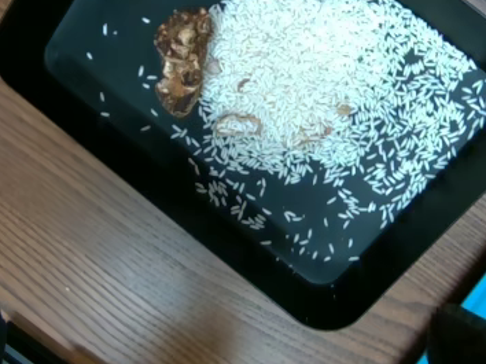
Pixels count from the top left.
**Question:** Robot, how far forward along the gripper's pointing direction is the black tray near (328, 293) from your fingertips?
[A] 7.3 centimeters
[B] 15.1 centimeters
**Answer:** B

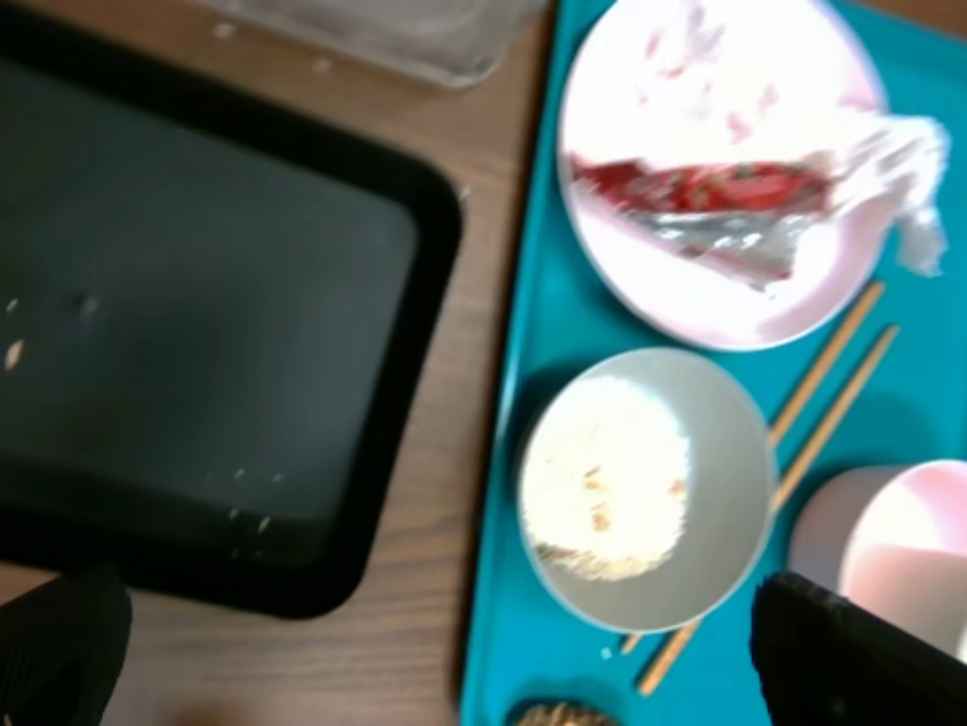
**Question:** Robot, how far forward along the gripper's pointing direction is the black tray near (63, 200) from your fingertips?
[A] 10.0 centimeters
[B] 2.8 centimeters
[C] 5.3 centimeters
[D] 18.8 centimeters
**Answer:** D

